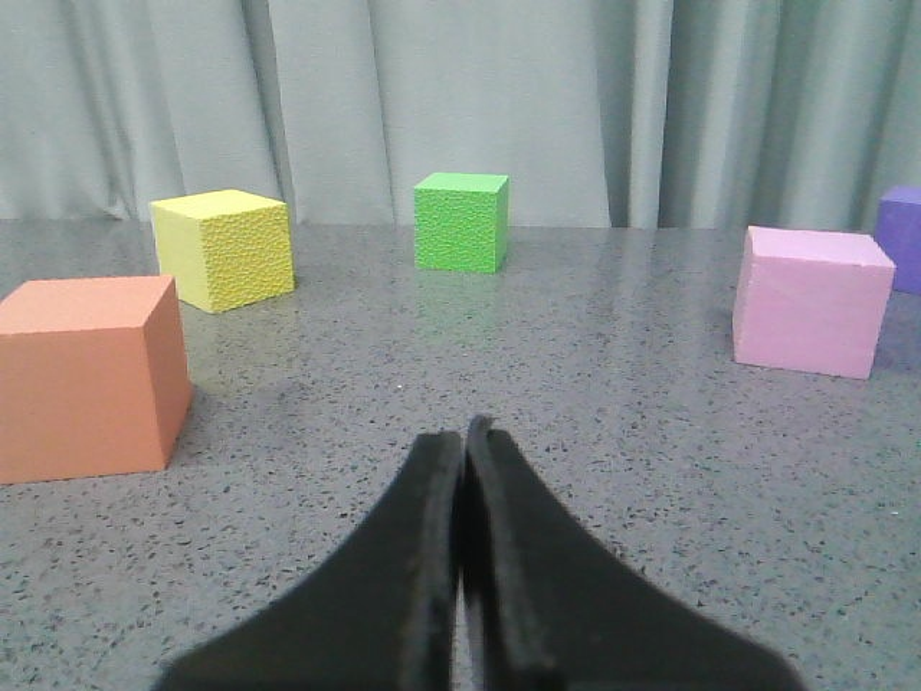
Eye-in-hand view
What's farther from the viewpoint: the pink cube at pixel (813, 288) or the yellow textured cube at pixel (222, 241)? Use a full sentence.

Of the pair the pink cube at pixel (813, 288) and the yellow textured cube at pixel (222, 241), the one farther out is the yellow textured cube.

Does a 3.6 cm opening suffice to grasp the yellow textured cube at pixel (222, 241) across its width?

No.

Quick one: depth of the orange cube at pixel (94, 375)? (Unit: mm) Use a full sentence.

The distance from the camera to the orange cube at pixel (94, 375) is 261 mm.

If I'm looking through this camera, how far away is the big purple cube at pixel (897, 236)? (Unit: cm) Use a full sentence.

The big purple cube at pixel (897, 236) is at a depth of 47.3 cm.

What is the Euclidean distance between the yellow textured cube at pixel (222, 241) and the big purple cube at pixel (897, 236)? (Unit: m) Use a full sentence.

Taking depth into account, the yellow textured cube at pixel (222, 241) and the big purple cube at pixel (897, 236) are 0.436 m apart.

